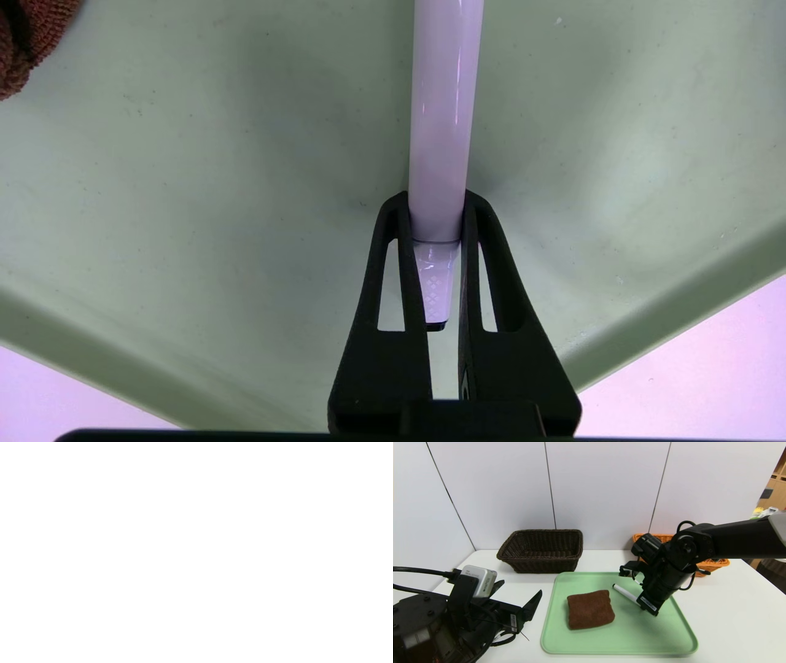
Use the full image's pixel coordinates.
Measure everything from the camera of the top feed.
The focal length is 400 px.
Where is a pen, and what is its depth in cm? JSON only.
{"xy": [439, 153], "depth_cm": 10.1}
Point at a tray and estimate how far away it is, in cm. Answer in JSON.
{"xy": [185, 214], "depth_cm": 11.6}
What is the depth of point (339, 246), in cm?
12.5
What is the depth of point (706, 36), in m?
0.101
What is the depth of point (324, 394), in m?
0.158
